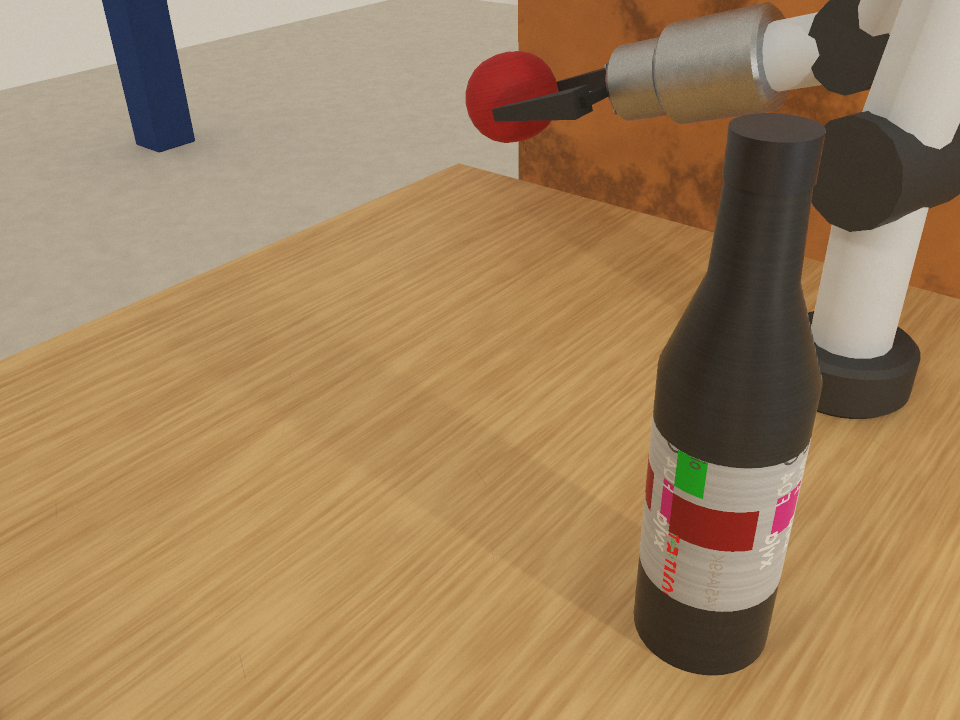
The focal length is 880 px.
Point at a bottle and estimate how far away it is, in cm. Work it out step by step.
Position in the image: (733, 413)
Opposite edges: (656, 385), (818, 402)
Size in pixels = sqrt((818 - 656)**2 + (402 - 385)**2) = 163 px
Physical size ~ 5.7 cm
Depth = focal length * physical size / size in pixels = 880 * 5.7 / 163 = 30.8 cm
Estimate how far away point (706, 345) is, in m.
0.311
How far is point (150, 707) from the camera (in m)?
0.376
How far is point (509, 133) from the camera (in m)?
0.758
